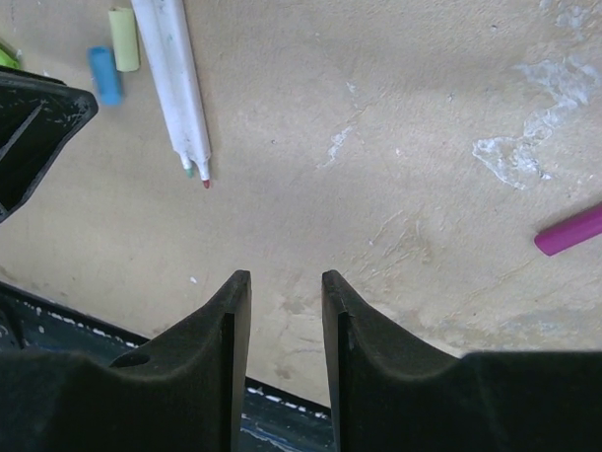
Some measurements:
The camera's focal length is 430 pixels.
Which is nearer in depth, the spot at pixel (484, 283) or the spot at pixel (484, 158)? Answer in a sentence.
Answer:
Measured from the camera, the closer of the spot at pixel (484, 283) and the spot at pixel (484, 158) is the spot at pixel (484, 158).
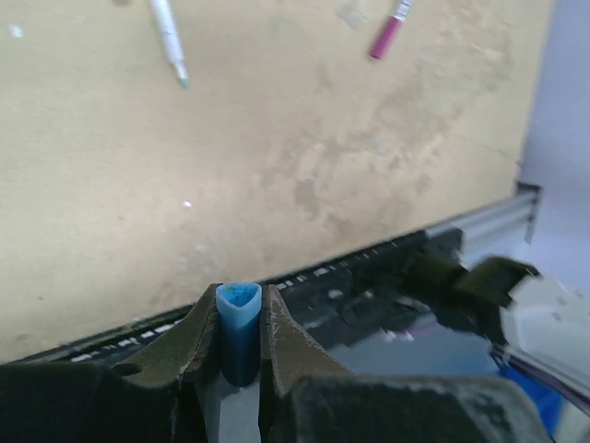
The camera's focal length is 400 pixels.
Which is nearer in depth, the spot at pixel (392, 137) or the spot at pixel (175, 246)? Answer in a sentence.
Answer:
Measured from the camera, the closer of the spot at pixel (392, 137) and the spot at pixel (175, 246) is the spot at pixel (175, 246).
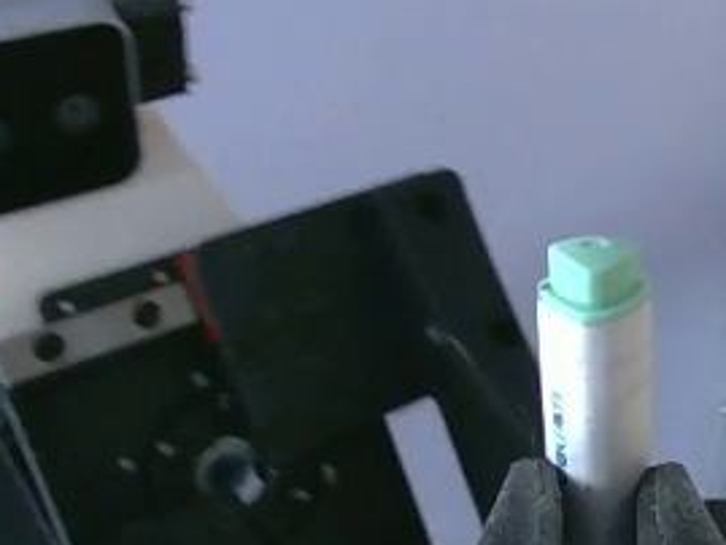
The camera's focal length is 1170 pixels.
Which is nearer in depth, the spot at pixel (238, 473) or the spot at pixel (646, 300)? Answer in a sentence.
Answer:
Measured from the camera, the closer of the spot at pixel (238, 473) and the spot at pixel (646, 300) is the spot at pixel (646, 300).
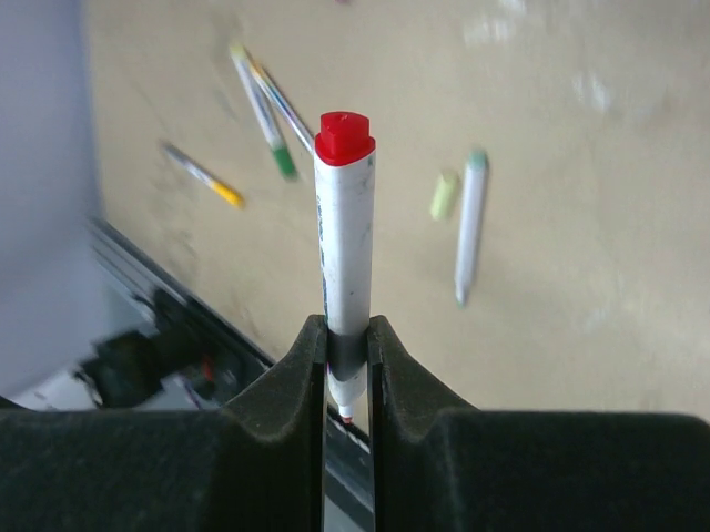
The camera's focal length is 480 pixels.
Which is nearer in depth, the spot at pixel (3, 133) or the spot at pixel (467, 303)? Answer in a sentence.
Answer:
Measured from the camera, the closer of the spot at pixel (3, 133) and the spot at pixel (467, 303) is the spot at pixel (467, 303).
